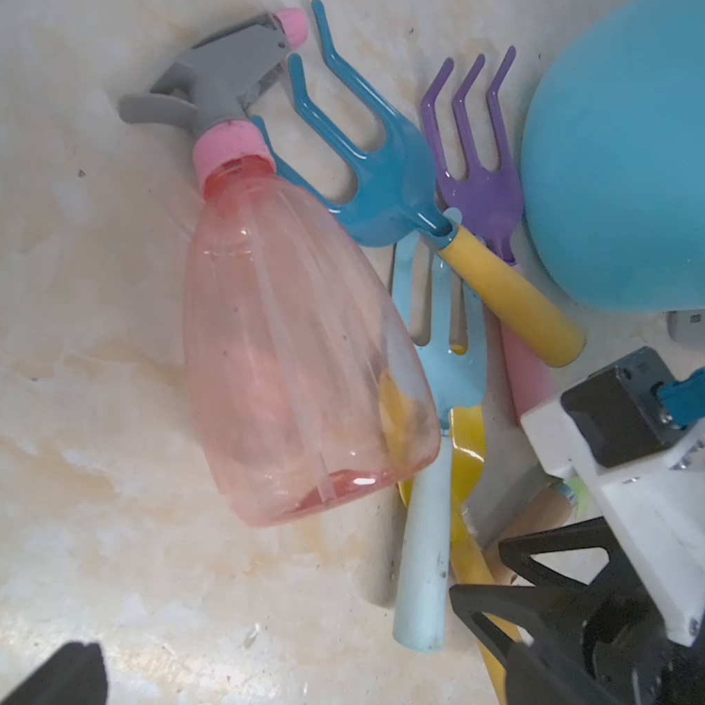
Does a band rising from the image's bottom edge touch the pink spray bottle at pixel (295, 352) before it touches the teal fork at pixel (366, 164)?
yes
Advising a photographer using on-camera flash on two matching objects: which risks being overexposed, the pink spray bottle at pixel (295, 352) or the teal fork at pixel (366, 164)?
the pink spray bottle
